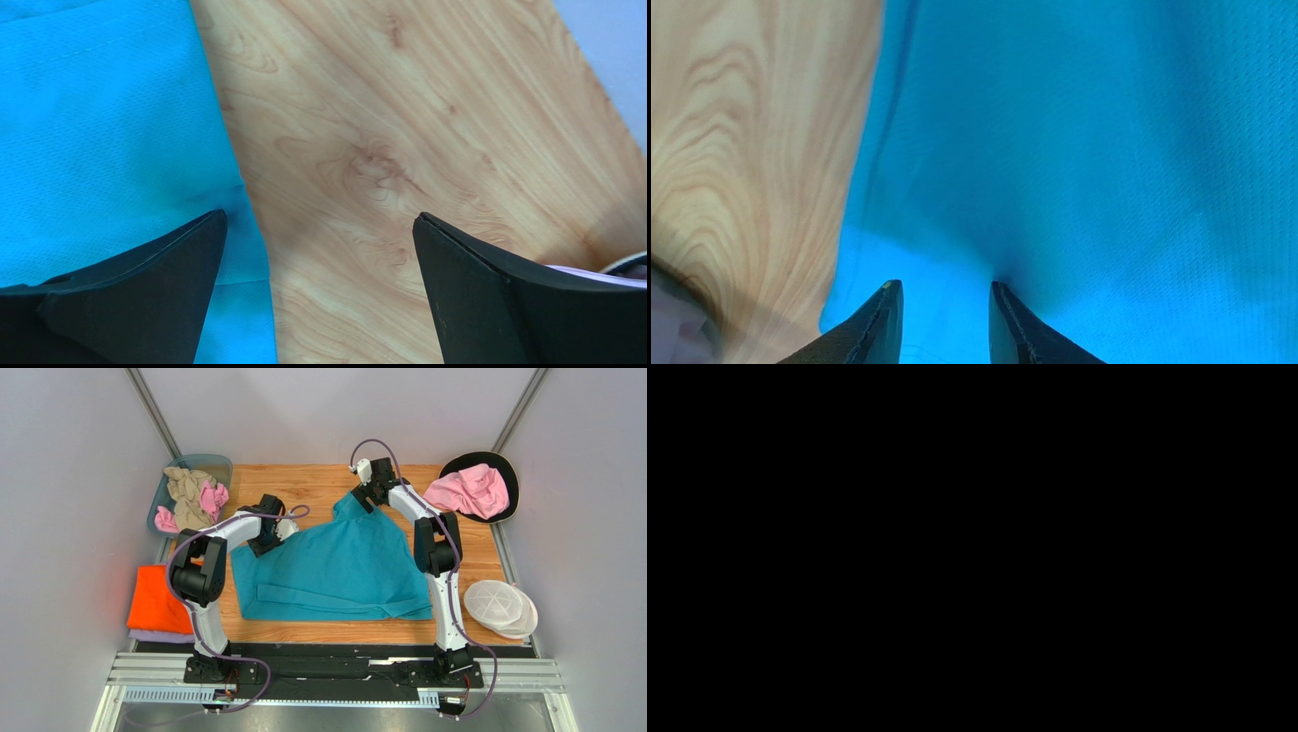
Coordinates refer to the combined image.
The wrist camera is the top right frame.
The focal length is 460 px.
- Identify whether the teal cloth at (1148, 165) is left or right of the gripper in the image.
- right
